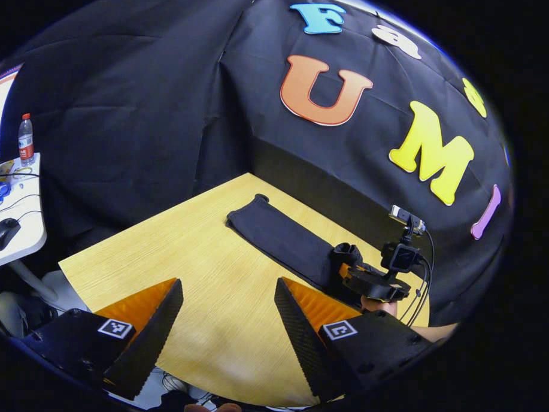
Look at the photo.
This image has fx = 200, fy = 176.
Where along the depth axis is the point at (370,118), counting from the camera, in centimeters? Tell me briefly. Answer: The camera is 52.1 centimetres from the point at (370,118).
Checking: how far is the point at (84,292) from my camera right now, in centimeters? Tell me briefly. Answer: It's 16.8 centimetres away.
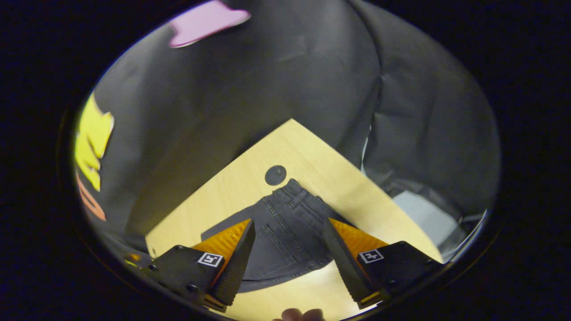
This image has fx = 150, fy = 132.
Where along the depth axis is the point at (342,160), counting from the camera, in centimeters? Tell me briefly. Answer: The camera is 28.8 centimetres from the point at (342,160).
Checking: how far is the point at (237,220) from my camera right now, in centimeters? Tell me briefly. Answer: It's 29.0 centimetres away.
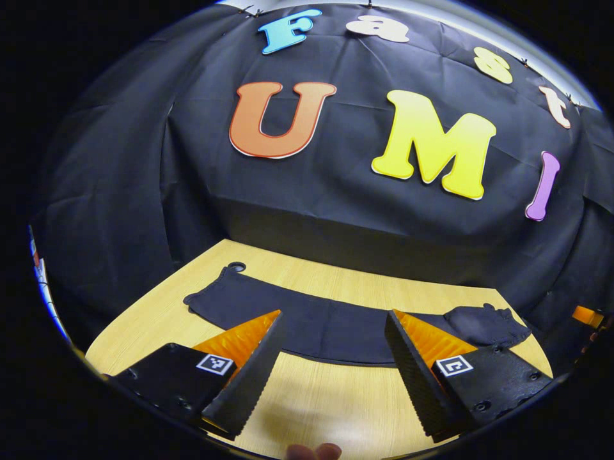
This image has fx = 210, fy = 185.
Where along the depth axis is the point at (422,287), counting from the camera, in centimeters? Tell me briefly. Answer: The camera is 55.7 centimetres from the point at (422,287).
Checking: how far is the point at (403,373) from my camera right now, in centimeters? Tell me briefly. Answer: It's 8.0 centimetres away.
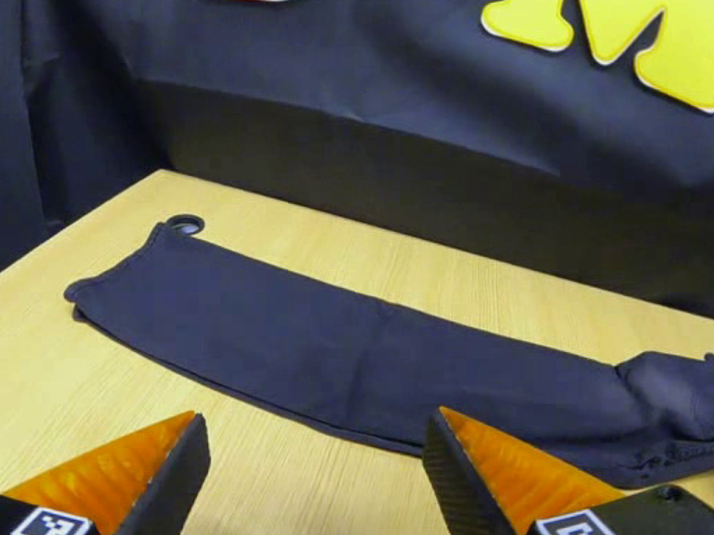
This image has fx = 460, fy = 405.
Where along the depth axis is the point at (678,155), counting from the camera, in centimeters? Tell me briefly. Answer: The camera is 46.3 centimetres from the point at (678,155).
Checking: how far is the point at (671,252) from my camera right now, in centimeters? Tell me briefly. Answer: It's 56.9 centimetres away.
